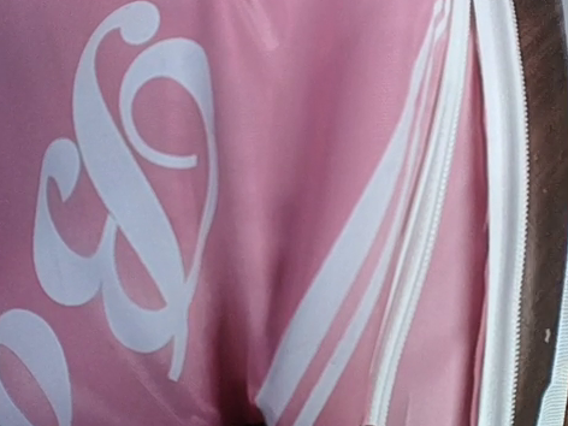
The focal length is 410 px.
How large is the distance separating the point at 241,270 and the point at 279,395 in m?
0.03

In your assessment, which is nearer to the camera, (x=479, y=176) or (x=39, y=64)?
(x=39, y=64)

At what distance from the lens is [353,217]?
10.0 cm

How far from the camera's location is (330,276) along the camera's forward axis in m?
0.10

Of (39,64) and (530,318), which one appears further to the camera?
(530,318)

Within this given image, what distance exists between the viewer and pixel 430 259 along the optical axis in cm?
10.4

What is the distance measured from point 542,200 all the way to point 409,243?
2.19 inches

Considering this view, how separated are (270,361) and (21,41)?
10.9cm

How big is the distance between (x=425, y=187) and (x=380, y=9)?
0.05 meters

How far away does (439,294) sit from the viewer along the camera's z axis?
104 millimetres

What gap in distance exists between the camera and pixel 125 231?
0.09 meters

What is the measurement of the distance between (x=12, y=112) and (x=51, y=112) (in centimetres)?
1.2

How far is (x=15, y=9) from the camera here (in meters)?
0.09

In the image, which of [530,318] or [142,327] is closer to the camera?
[142,327]

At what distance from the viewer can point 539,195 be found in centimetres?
11.6

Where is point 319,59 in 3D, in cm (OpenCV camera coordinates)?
(0.9, -4.2, 10.6)

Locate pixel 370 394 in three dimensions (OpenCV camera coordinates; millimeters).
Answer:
(22, 46, 94)

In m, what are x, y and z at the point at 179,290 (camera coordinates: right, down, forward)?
(-0.025, 0.018, 0.093)

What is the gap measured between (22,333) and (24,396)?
17 mm

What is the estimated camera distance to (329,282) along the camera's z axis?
0.10m

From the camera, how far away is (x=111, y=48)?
95 mm
